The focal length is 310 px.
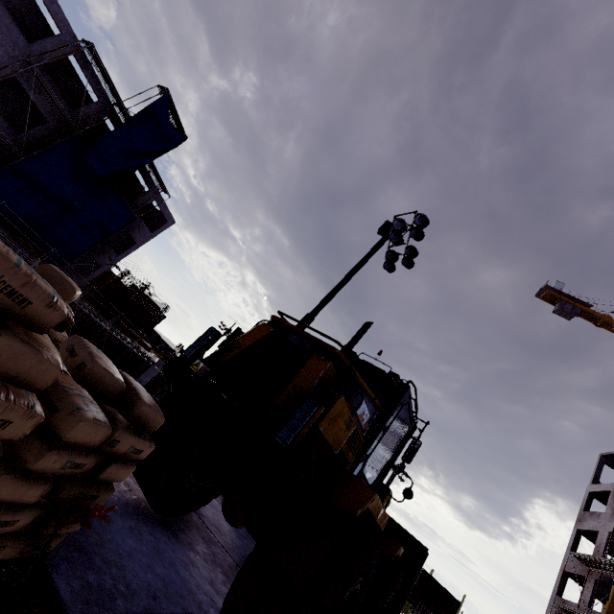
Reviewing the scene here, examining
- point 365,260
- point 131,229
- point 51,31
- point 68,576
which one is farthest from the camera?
point 131,229

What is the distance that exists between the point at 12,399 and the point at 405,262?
13.6m

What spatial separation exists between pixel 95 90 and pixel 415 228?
2661cm

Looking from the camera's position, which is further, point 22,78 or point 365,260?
point 22,78

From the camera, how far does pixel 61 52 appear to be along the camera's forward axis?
814 inches

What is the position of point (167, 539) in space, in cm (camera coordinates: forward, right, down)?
(422, -192, 320)

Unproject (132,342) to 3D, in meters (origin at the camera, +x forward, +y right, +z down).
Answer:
(32.16, -18.24, 3.67)

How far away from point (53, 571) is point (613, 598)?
31713 millimetres

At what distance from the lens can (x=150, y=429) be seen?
259 centimetres

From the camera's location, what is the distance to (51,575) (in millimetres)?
2361

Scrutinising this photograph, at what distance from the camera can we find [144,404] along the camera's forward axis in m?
2.47

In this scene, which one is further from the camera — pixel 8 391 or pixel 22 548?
pixel 22 548

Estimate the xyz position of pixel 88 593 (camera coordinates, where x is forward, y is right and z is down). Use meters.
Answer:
(2.50, -1.77, 2.33)

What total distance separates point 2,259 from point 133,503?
14.2 ft

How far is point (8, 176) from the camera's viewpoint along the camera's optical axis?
20.5 m

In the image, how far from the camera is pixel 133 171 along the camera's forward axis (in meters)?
26.2

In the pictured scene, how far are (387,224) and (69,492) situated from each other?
12.6 meters

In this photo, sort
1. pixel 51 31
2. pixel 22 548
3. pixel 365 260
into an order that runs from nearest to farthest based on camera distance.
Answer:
pixel 22 548
pixel 365 260
pixel 51 31

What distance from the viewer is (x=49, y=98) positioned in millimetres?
21266

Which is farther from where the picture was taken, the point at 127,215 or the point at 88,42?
the point at 127,215

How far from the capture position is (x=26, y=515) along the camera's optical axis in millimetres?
1910

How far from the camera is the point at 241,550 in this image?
6266 mm

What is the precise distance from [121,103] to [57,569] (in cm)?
2985
